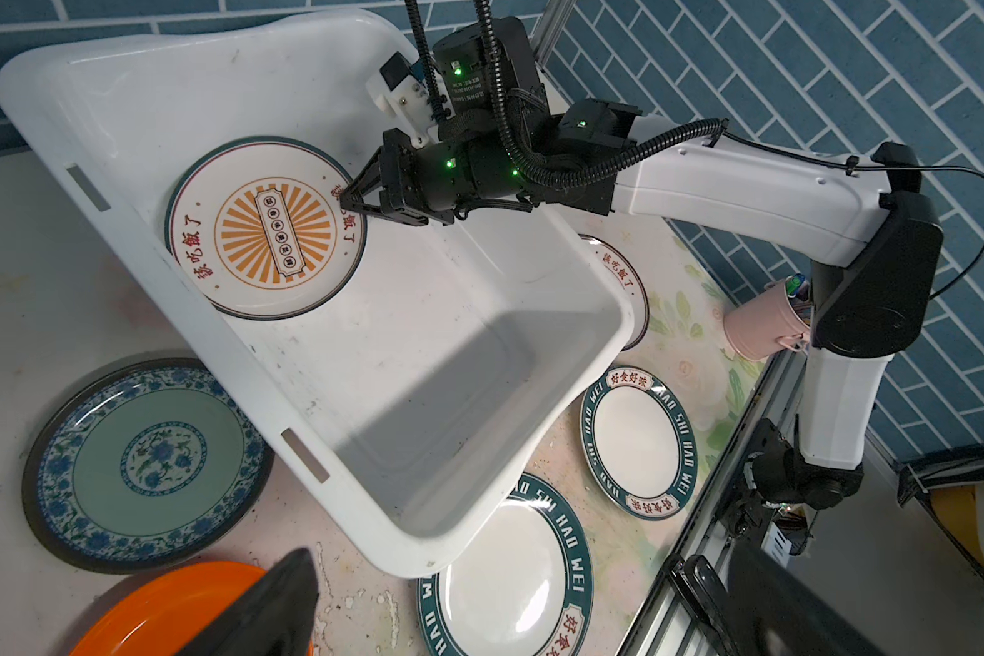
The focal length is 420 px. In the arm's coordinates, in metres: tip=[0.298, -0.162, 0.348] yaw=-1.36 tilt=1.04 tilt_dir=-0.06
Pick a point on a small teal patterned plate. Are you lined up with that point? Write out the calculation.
Small teal patterned plate: pixel (150, 461)
Where the gripper would land if lowered straight down: (378, 576)
Offset right in the picture ≈ -0.165 m
Offset up in the picture ≈ 0.077 m
Picture right, in the arm's axes = (cos(yaw), sin(yaw)) = (cos(-1.36), sin(-1.36)) = (0.209, -0.978)
Picture up, in the arm's axes = (-sin(yaw), cos(yaw)) = (0.978, 0.209)
Move = offset right · picture right + offset up · picture up = -0.165 · (0.209, -0.978) + 0.077 · (0.978, 0.209) = (0.041, 0.177) m
Goal = tip + move = (0.298, -0.162) + (0.041, 0.177) = (0.339, 0.015) m
Distance to move = √(0.041² + 0.177²) = 0.182 m
Lined up (within 0.02 m)? 0.182 ≥ 0.02, so no
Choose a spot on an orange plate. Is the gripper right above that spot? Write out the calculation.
Orange plate: pixel (171, 607)
Where the gripper would land if lowered straight down: (378, 576)
Offset right in the picture ≈ -0.120 m
Offset up in the picture ≈ -0.016 m
Picture right, in the arm's axes = (cos(yaw), sin(yaw)) = (cos(-1.36), sin(-1.36)) = (0.209, -0.978)
Picture up, in the arm's axes = (-sin(yaw), cos(yaw)) = (0.978, 0.209)
Move = offset right · picture right + offset up · picture up = -0.120 · (0.209, -0.978) + (-0.016) · (0.978, 0.209) = (-0.041, 0.114) m
Goal = tip + move = (0.298, -0.162) + (-0.041, 0.114) = (0.257, -0.048) m
Distance to move = √((-0.041)² + 0.114²) = 0.121 m
Lined up (within 0.02 m)? 0.121 ≥ 0.02, so no
